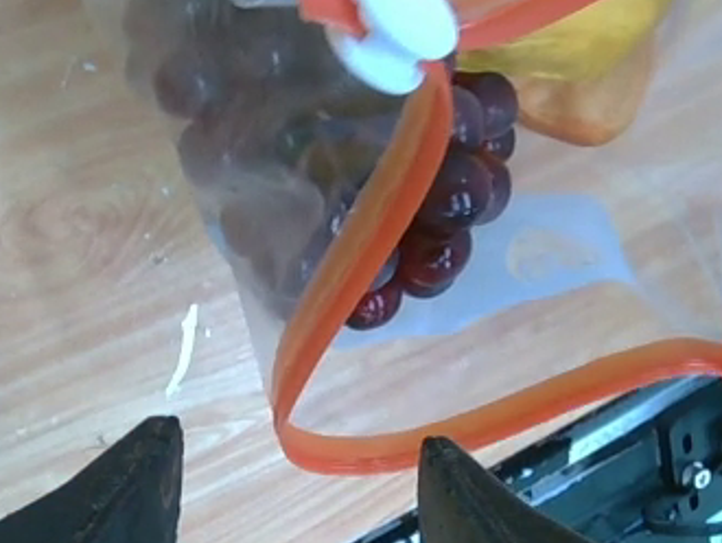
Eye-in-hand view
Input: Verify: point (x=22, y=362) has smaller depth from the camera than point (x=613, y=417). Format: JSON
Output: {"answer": true}
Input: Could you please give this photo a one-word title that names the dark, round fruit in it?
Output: Grapes
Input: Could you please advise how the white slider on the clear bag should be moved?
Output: Grip it and slide it along the strip.
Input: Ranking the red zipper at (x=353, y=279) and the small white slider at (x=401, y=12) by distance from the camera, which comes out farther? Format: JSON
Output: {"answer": "red zipper"}
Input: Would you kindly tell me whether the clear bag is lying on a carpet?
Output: No, on a wood-grain surface.
